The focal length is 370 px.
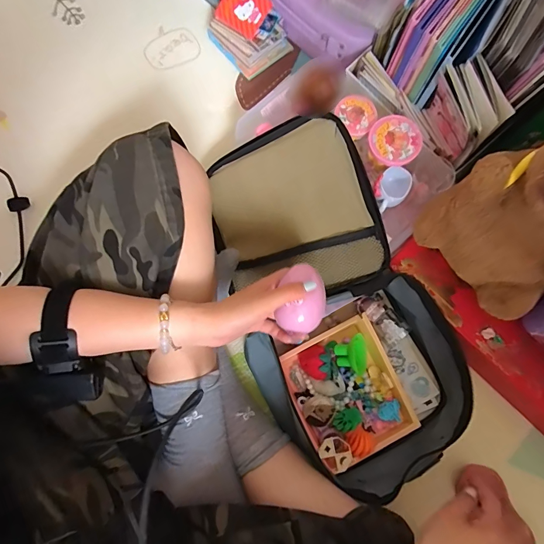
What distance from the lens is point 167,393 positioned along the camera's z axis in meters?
0.418

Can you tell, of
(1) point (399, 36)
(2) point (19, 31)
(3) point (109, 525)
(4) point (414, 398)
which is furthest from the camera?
(2) point (19, 31)

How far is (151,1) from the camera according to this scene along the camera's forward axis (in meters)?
0.646

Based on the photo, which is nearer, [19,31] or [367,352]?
[367,352]

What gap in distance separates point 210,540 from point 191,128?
1.910 ft

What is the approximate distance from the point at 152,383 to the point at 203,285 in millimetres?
127

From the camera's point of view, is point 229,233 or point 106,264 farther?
point 229,233

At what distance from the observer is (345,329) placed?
20.81 inches

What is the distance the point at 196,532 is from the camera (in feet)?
1.235

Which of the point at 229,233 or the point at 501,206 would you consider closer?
the point at 501,206

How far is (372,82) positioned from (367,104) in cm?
6.0

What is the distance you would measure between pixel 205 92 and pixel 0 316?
0.467m

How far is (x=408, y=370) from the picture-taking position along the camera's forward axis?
527 millimetres

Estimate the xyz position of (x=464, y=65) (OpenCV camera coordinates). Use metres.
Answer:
(0.215, -0.232, 0.411)

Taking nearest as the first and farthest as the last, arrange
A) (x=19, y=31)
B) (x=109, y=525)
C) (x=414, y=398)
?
(x=109, y=525) → (x=414, y=398) → (x=19, y=31)

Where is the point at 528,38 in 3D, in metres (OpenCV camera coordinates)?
(0.279, -0.255, 0.400)

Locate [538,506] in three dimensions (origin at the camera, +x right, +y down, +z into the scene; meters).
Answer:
(0.381, 0.336, 0.525)

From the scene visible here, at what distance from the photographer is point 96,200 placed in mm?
360

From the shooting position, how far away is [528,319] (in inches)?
17.30

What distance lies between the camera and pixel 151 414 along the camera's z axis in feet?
1.420

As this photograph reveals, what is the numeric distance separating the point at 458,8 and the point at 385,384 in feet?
1.555

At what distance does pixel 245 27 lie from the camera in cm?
57.9

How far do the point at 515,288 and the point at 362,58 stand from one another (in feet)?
1.208
